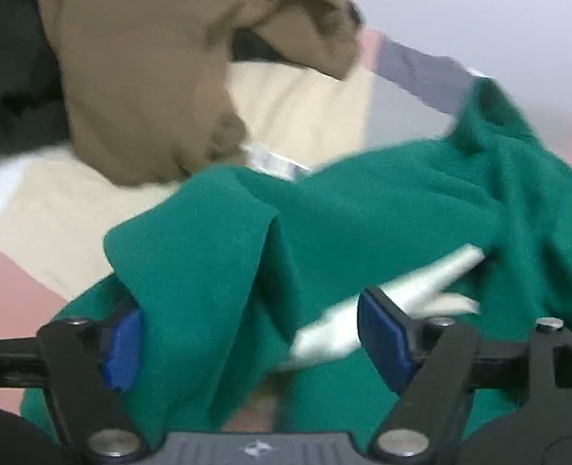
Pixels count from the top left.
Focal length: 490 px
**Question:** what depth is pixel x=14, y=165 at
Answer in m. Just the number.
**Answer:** 0.351

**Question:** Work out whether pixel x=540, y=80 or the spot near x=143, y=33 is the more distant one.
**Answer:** pixel x=540, y=80

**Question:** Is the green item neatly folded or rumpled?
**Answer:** The green item is rumpled.

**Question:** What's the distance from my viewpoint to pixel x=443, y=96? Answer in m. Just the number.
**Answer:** 0.646

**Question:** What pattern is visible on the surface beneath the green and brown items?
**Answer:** Broad bands of different colours

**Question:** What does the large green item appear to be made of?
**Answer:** It appears to be made of soft fabric.

